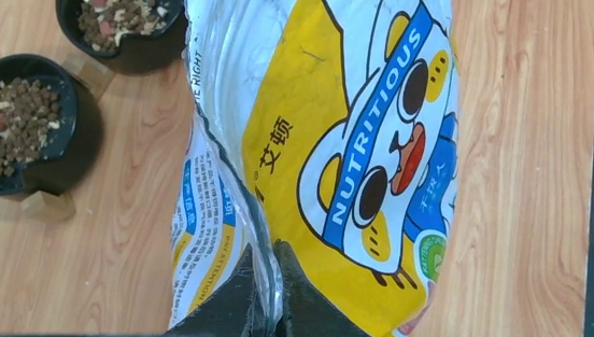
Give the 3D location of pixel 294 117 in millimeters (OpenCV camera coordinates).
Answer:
(-1, -16, 149)

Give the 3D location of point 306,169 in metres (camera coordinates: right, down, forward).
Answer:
(0.003, 0.001, 0.158)

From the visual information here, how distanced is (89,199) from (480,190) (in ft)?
1.107

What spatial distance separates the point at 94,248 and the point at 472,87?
0.354 meters

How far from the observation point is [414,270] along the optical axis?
210 mm

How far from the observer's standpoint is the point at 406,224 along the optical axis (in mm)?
218

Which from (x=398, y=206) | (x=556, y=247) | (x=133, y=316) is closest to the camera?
(x=398, y=206)

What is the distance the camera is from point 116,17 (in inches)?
16.25

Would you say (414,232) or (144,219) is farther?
(144,219)

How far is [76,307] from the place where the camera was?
392 millimetres

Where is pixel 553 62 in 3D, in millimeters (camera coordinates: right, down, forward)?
(207, -85, 389)

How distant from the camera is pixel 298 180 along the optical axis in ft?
0.512

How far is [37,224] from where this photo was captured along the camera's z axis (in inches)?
16.45

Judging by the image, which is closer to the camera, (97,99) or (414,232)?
(414,232)

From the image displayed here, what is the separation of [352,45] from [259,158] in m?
0.054

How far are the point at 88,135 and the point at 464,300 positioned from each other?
33.6 centimetres

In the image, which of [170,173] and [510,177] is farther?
[170,173]

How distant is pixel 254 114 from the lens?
0.136 meters

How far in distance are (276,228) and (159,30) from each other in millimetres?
287

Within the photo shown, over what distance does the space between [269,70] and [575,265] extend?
316 mm

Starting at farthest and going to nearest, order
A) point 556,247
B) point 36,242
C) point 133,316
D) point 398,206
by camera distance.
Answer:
point 36,242 → point 133,316 → point 556,247 → point 398,206

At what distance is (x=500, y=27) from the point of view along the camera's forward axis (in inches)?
15.86

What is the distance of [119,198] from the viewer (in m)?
0.412
